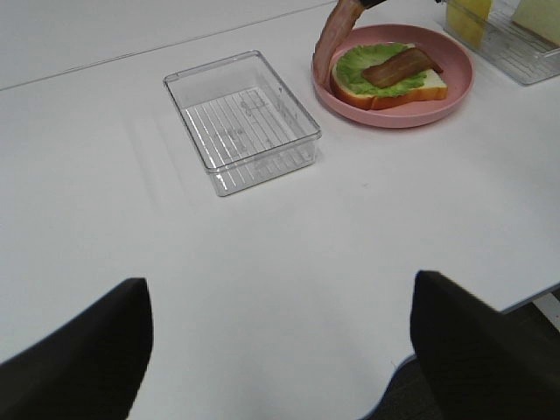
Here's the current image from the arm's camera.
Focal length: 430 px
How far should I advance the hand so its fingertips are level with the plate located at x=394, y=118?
about 16.1 inches
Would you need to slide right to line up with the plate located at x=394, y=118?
yes
